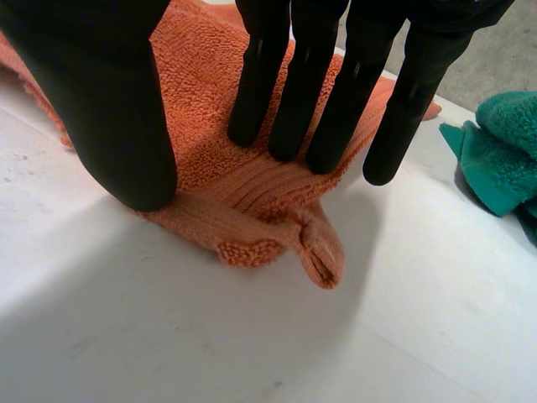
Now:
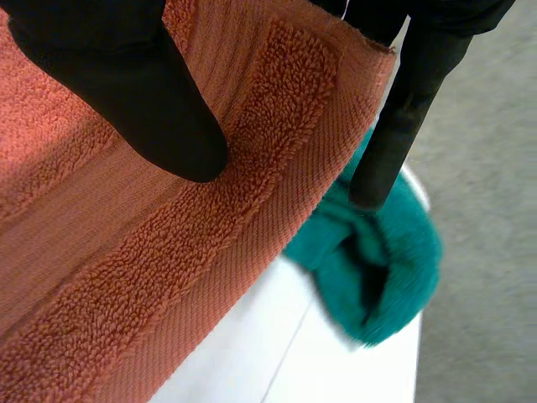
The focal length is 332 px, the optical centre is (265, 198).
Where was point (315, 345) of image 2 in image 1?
out of view
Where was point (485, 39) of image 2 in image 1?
out of view
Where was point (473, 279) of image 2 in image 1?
out of view
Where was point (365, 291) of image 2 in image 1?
out of view
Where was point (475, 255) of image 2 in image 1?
out of view
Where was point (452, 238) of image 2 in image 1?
out of view
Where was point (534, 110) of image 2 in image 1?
out of view
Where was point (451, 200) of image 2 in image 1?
out of view
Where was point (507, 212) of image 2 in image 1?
out of view
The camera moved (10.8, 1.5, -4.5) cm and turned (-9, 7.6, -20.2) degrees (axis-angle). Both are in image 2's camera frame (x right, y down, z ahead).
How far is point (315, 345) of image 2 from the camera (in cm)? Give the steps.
Match in image 1: out of view, so can't triangulate
Depth by eye: about 23.2 cm
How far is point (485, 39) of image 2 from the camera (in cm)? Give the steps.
Match in image 1: out of view, so can't triangulate
Depth by eye: about 48.0 cm
